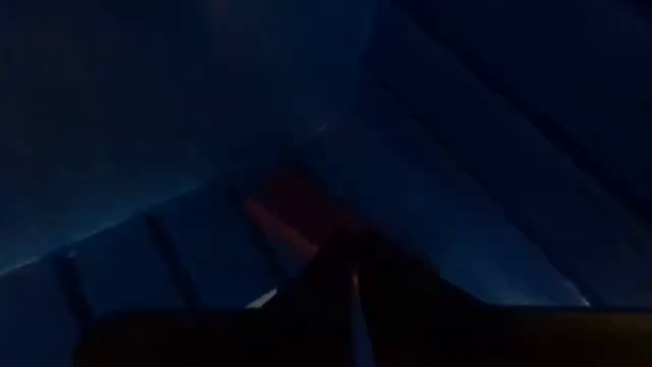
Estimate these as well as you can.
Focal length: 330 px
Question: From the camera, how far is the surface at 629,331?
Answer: 1.4 inches

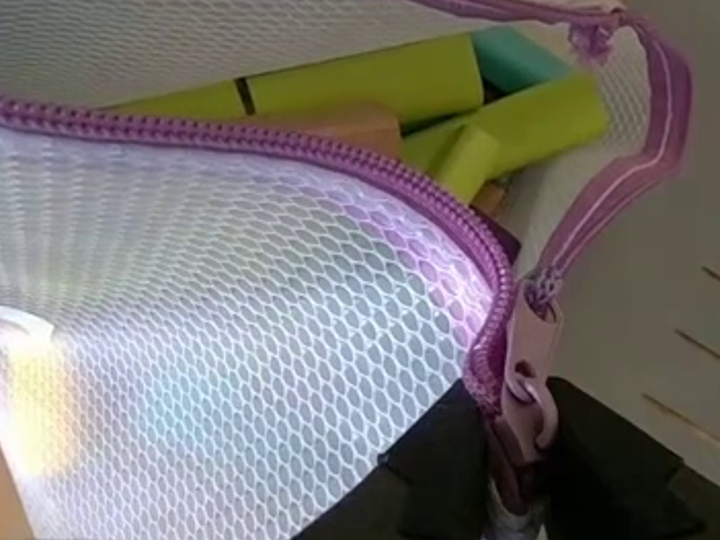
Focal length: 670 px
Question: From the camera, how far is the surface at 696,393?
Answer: 10.5 inches

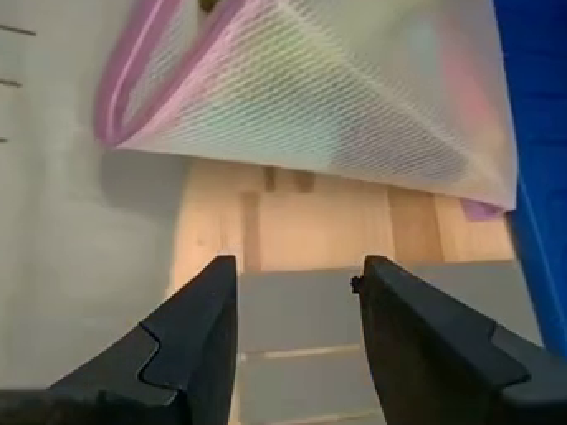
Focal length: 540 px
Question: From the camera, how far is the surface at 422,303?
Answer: 3.3 inches

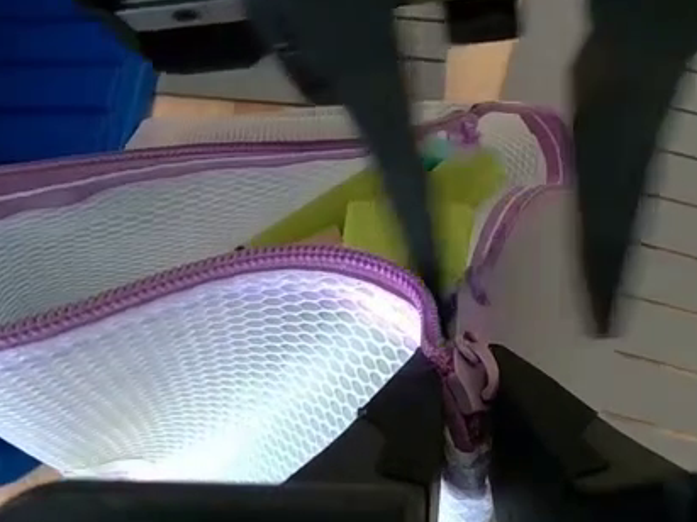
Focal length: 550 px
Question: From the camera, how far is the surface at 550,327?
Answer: 11.0 inches

